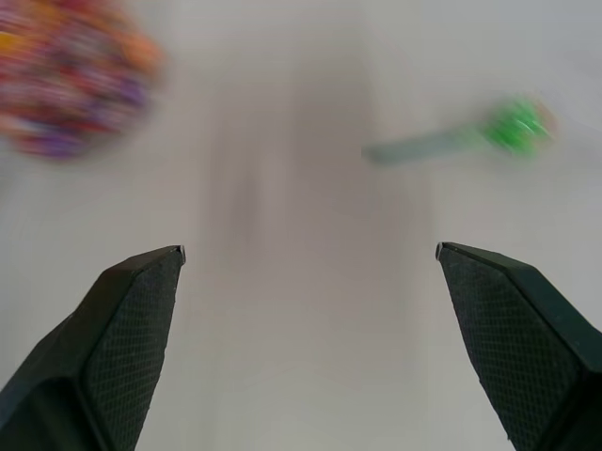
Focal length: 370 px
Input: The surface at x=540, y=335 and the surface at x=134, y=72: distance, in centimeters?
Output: About 26.1 centimeters.
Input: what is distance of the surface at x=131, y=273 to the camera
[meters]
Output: About 0.074 meters.
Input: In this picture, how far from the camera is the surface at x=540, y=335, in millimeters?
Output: About 63 millimeters.
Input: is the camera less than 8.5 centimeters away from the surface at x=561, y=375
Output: Yes.
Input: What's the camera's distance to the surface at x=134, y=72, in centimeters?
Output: About 24.3 centimeters.
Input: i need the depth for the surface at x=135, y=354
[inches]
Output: About 2.8 inches.
